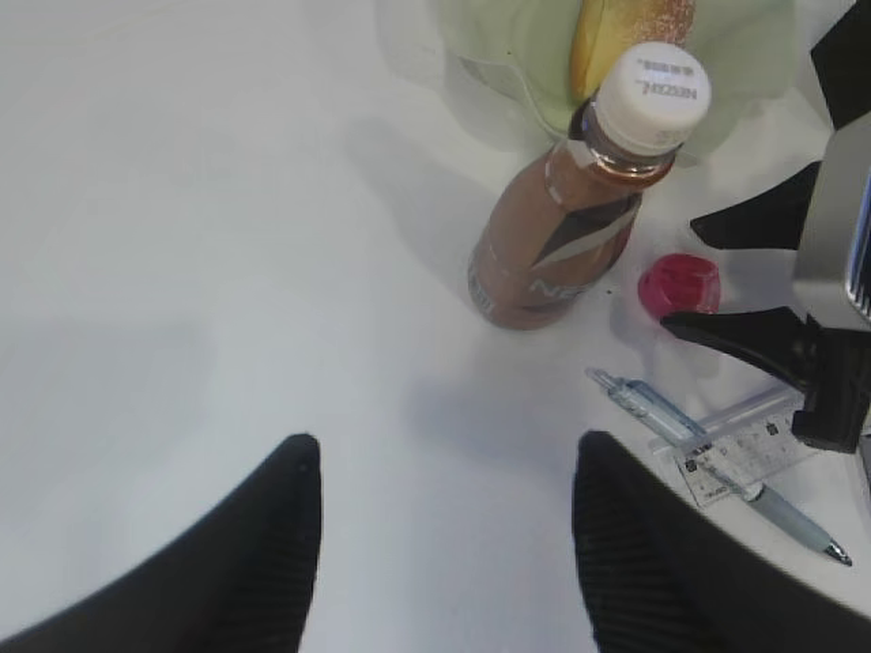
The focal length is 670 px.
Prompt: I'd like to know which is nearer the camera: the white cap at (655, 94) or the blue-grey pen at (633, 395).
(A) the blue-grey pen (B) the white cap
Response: (B)

